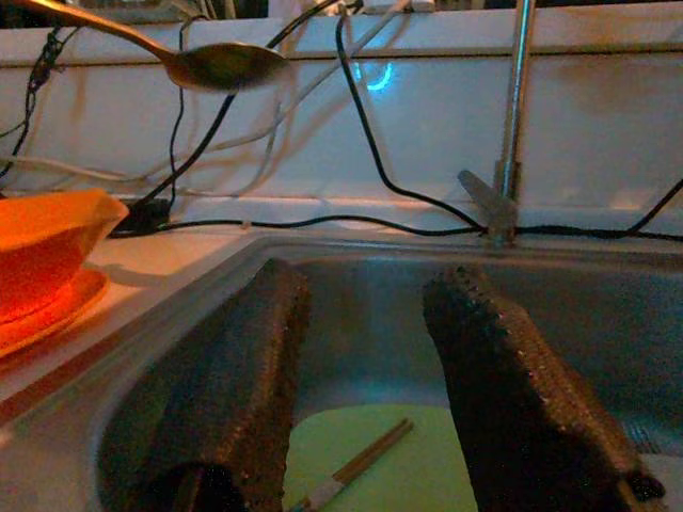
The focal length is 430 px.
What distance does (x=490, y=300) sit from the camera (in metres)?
0.08

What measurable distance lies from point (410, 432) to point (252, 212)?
12.52 inches

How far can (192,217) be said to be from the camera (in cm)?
55.3

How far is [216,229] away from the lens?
0.52 metres

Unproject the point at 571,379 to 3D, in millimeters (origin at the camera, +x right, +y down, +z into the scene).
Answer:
(34, 20, 63)

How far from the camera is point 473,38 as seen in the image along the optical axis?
0.44m

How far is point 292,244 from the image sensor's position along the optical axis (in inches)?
18.37

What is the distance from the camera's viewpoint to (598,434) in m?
0.06

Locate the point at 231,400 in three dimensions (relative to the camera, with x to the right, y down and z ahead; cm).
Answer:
(-1.6, 2.1, 5.9)

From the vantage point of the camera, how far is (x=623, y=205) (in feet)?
1.59

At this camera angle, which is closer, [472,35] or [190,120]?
[472,35]

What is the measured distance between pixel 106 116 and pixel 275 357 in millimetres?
595

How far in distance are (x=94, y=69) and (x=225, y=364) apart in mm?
609

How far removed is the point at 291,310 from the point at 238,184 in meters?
0.50

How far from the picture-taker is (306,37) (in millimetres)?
465

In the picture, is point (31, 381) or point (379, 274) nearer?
point (31, 381)

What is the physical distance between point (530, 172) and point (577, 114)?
75 mm

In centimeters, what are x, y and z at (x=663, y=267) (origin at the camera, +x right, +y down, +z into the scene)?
(30.6, 1.8, 40.4)

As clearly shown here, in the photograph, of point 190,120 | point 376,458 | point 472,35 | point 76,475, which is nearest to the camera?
point 76,475

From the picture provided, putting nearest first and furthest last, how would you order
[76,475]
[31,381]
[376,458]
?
[76,475], [31,381], [376,458]

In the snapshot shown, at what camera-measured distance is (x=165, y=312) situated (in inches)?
11.60

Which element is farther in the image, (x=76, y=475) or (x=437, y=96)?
(x=437, y=96)

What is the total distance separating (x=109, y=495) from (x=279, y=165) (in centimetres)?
43.1
